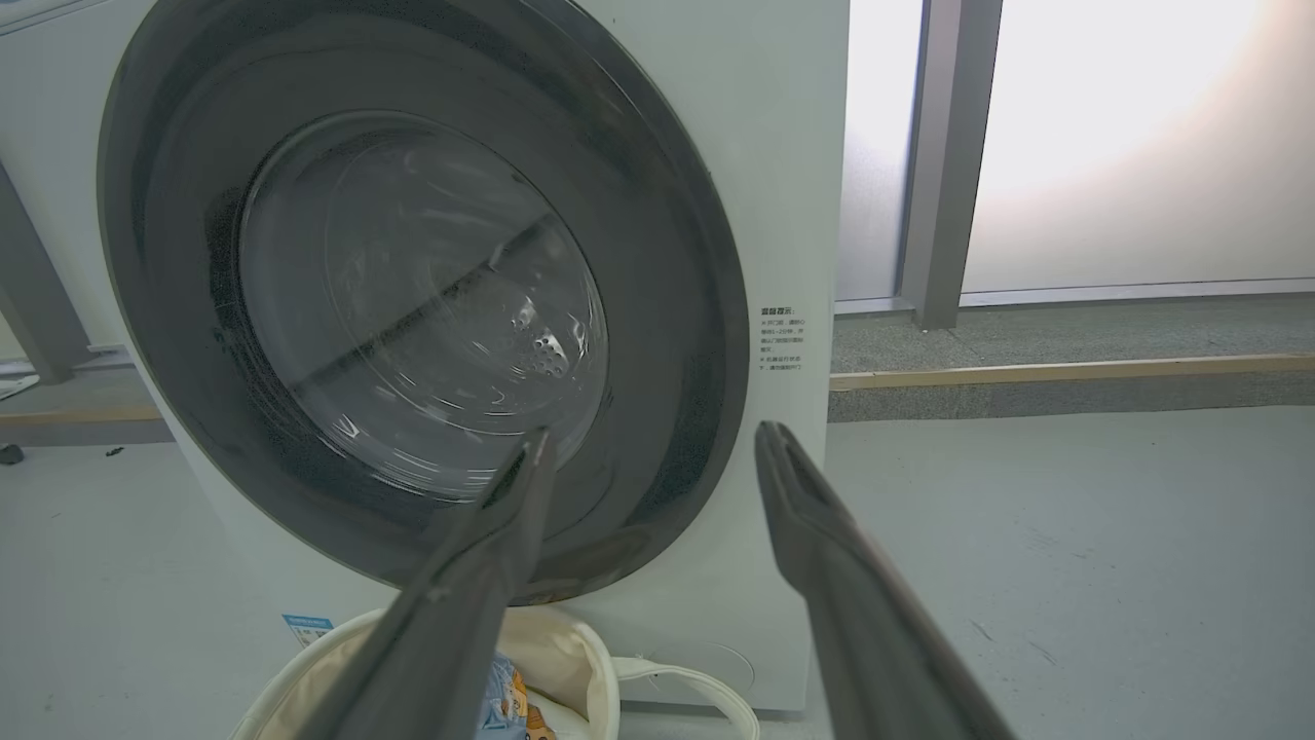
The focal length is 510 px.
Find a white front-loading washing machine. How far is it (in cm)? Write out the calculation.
Position in the image: (467, 207)
Endpoints: (134, 354), (828, 354)
Apparent size = 828 − 134 = 694 px
Real size ≈ 55.2 cm
Depth = focal length × real size ÷ apparent size = 510 × 55.2 ÷ 694 = 40.6 cm
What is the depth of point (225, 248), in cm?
38.0
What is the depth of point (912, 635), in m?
0.06
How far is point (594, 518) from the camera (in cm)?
40.1
